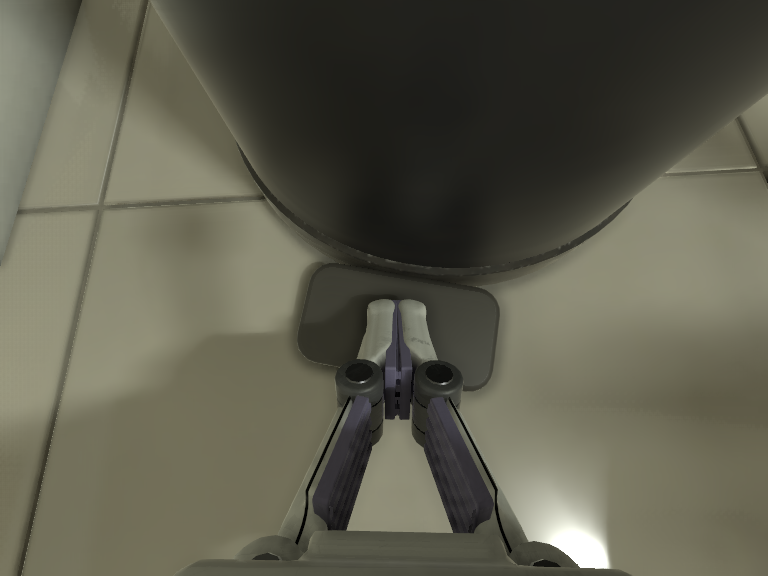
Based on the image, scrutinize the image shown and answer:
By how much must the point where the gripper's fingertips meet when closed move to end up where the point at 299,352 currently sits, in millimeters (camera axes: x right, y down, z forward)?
(-49, 12, 34)

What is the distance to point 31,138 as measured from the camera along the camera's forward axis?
205 millimetres

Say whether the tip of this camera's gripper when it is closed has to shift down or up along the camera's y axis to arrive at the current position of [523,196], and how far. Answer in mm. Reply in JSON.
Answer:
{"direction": "up", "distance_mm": 49}

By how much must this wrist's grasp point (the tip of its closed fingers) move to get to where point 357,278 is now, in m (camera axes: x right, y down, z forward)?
(-0.018, -0.027, 0.024)

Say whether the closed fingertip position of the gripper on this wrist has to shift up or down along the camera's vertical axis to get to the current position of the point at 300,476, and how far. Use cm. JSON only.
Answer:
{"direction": "down", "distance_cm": 6.6}

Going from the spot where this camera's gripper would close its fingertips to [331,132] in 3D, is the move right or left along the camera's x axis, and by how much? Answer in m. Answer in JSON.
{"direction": "left", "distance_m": 0.019}

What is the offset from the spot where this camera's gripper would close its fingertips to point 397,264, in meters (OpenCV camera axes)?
(0.001, -0.033, 0.019)

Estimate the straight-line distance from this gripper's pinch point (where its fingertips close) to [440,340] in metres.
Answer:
0.03

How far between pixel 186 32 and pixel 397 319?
0.346 ft

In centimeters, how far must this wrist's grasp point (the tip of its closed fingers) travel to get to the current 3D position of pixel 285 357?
6.7

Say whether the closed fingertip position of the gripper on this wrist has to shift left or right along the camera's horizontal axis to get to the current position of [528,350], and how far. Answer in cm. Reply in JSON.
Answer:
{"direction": "right", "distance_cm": 6.9}

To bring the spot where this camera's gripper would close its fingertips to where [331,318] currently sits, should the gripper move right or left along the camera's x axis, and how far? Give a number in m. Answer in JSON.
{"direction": "left", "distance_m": 0.030}

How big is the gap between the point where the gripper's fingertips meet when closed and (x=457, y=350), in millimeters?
34

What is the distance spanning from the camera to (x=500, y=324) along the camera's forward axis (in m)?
0.17

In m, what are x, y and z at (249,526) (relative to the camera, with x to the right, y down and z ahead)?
(-0.061, 0.108, 0.146)

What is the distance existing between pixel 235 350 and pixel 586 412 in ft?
0.59

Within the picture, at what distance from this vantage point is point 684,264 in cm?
18.0

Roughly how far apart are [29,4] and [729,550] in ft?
1.60

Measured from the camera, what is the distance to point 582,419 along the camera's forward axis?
15.7 centimetres

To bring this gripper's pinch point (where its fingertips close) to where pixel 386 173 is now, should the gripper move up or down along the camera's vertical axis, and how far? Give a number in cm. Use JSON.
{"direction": "up", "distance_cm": 5.4}
